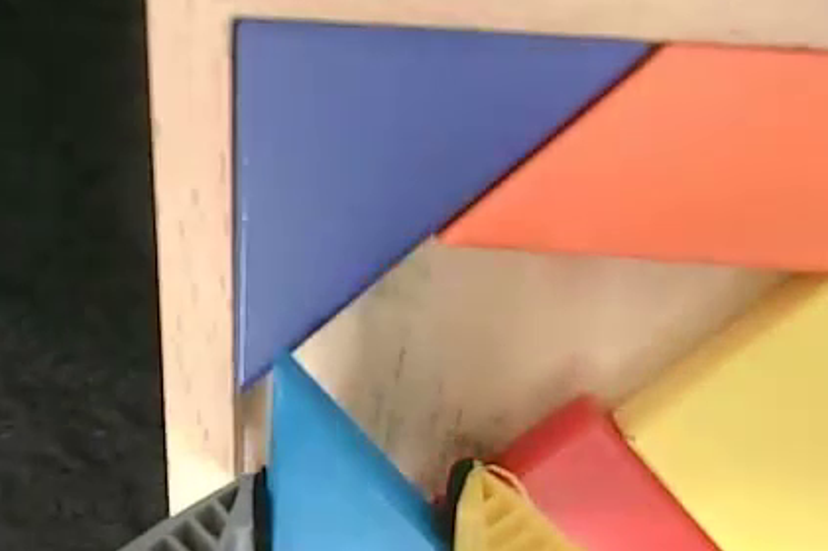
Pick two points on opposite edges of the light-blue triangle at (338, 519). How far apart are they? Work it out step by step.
Actual size ≈ 2.4 cm
Opposite edges: (265, 521), (438, 518)
Apparent size = √((438 - 265)² + (521 - 518)²) = 173 px
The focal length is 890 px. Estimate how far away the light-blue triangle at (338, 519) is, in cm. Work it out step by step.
Distance = focal length · actual size / apparent size = 890 · 2.4 / 173 = 12.3 cm
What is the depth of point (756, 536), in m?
0.122
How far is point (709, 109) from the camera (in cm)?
10.3
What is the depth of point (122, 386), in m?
0.127
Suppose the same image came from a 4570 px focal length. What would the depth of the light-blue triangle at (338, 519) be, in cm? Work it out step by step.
Distance = focal length · actual size / apparent size = 4570 · 2.4 / 173 = 63.4 cm
